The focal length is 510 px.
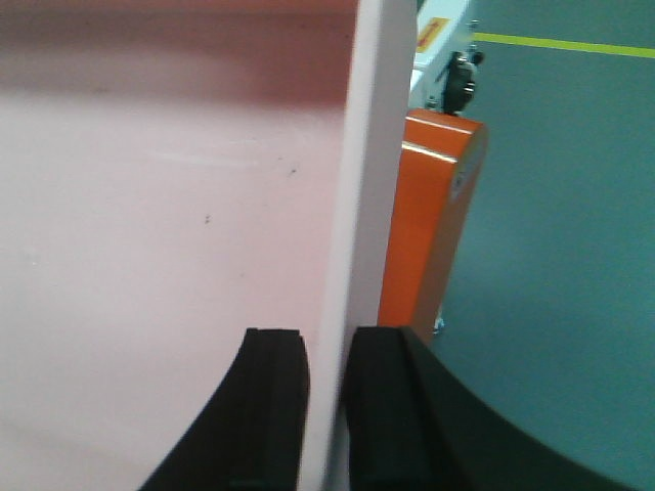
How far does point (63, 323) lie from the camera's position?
0.216 meters

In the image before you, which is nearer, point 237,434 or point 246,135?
point 237,434

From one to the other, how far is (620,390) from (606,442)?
0.132 metres

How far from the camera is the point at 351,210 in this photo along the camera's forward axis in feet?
0.371

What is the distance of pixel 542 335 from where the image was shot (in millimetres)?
1280

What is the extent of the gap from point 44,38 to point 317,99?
138 mm

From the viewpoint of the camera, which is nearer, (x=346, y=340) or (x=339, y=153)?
(x=346, y=340)

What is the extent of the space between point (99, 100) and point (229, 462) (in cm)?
19.6

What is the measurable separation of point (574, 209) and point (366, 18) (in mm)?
1588

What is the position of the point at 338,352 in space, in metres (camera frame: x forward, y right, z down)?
(0.107, 0.003, 0.026)

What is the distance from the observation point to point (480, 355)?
1.258m

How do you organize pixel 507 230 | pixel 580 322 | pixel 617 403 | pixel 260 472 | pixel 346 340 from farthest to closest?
1. pixel 507 230
2. pixel 580 322
3. pixel 617 403
4. pixel 346 340
5. pixel 260 472

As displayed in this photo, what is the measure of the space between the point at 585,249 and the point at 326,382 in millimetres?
1518

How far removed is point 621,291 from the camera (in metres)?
1.339

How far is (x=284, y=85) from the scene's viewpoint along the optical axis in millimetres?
203

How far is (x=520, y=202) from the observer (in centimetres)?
155.4

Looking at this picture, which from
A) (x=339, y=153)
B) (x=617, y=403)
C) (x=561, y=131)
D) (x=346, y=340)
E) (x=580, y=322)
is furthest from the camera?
(x=561, y=131)

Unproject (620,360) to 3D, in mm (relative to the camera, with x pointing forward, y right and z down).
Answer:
(1223, 710, 313)

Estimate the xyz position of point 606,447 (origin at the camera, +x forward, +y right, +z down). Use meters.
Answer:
(1.110, 0.614, 0.473)

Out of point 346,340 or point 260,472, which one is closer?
point 260,472

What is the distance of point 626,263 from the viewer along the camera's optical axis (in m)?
1.391

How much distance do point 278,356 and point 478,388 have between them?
1.220 meters

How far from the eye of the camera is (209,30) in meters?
0.215
